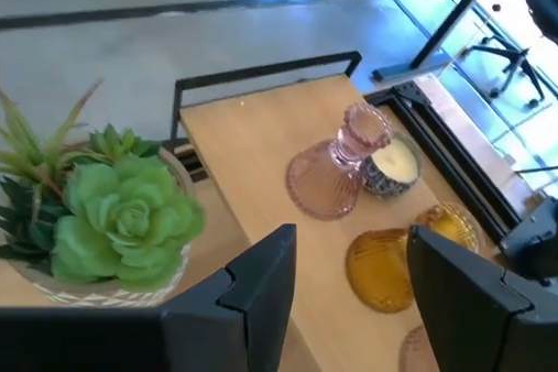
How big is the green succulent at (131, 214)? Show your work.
True size ≈ 8.9 cm
Endpoints: (120, 285), (140, 158)
Apparent size = √((140 − 120)² + (285 − 158)²) = 129 px
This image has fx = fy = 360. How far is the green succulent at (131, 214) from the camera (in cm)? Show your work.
Distance from the camera = focal length × true size / apparent size = 360 × 8.9 / 129 = 24.8 cm
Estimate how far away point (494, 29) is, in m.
2.740
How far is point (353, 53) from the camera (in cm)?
38.4
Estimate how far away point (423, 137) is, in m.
0.633
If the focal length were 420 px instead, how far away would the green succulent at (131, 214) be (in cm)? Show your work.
Distance from the camera = focal length × true size / apparent size = 420 × 8.9 / 129 = 29.0 cm
